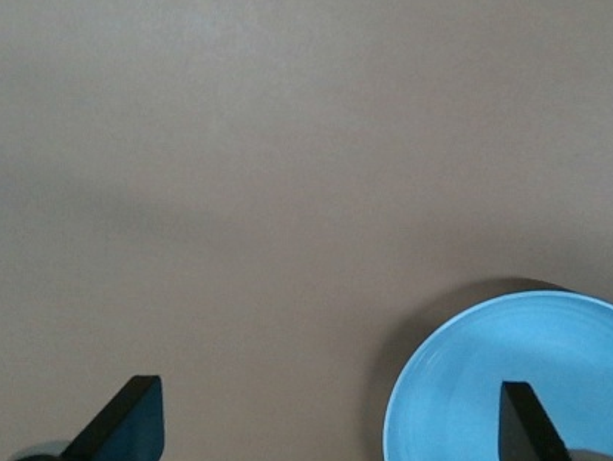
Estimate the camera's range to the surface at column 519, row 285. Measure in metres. about 0.365 m
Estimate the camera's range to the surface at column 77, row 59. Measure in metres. about 0.383 m
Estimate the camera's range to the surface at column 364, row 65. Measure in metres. about 0.356 m
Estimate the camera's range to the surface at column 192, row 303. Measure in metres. about 0.401 m
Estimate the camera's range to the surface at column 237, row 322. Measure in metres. about 0.398 m
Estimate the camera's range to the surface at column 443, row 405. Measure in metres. about 0.378 m
